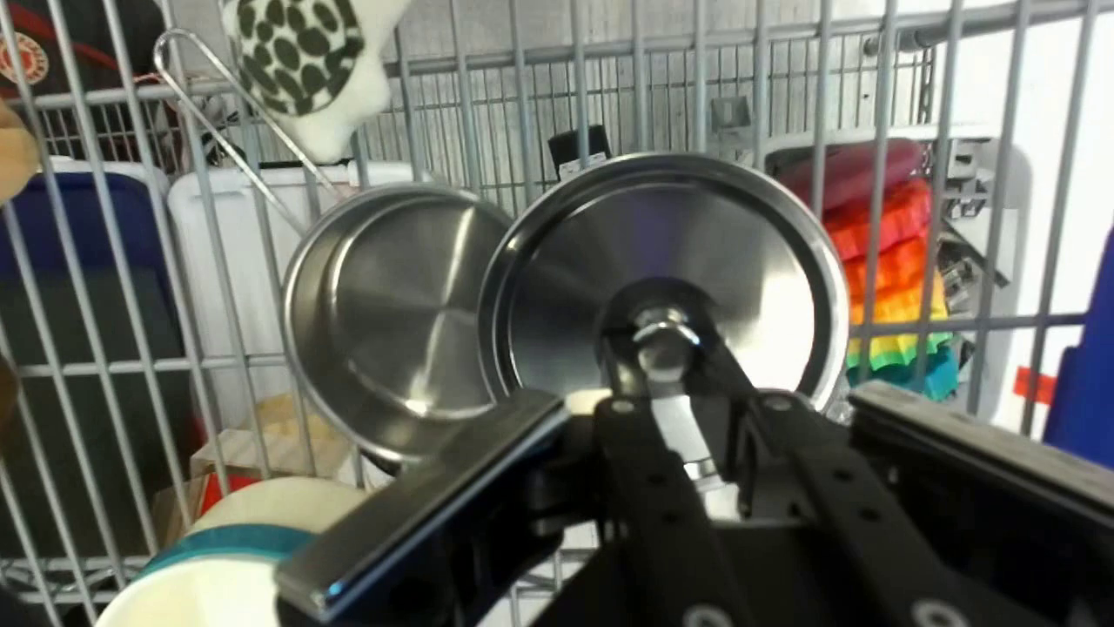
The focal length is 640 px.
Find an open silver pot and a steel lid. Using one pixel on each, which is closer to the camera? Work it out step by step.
Open silver pot: pixel (392, 323), depth: about 21.7 cm
Steel lid: pixel (562, 252), depth: about 18.0 cm
Depths: 18.0 < 21.7
Answer: steel lid
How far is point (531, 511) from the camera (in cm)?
11.8
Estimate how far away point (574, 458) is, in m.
0.12
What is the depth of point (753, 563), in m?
0.09
